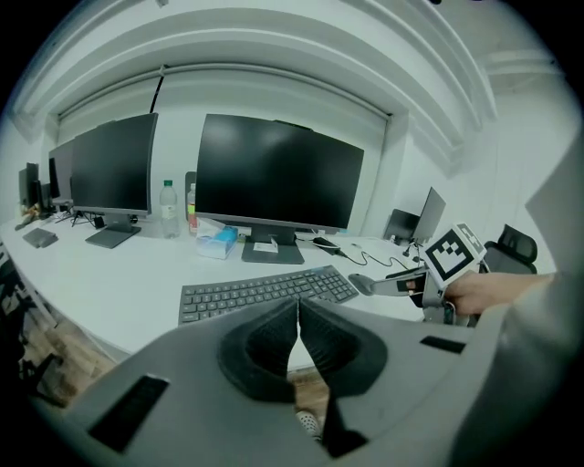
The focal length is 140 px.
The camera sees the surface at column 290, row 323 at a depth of 0.092 m.
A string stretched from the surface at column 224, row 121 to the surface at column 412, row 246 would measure 1.410 m.
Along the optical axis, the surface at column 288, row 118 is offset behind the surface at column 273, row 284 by 0.405 m.
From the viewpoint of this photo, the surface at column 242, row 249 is 0.481 m away.
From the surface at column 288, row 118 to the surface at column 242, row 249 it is 0.835 m.
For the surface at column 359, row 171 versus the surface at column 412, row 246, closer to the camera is the surface at column 359, row 171.
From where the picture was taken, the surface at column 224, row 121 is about 0.311 m away.
